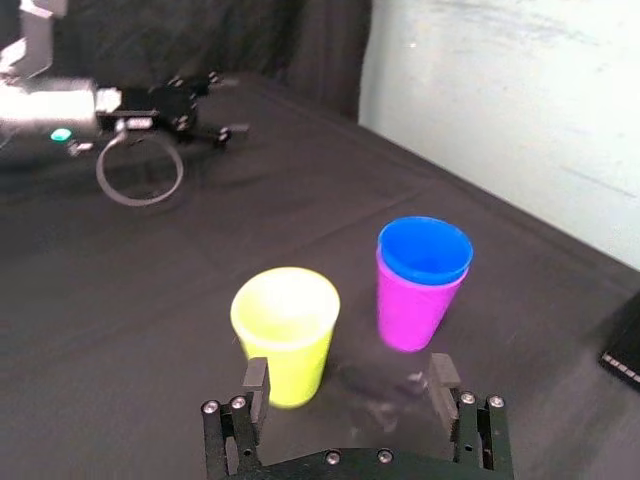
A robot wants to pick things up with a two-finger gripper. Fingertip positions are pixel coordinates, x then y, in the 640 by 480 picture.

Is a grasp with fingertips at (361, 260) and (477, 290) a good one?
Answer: Yes

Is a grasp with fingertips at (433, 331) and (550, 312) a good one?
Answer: No

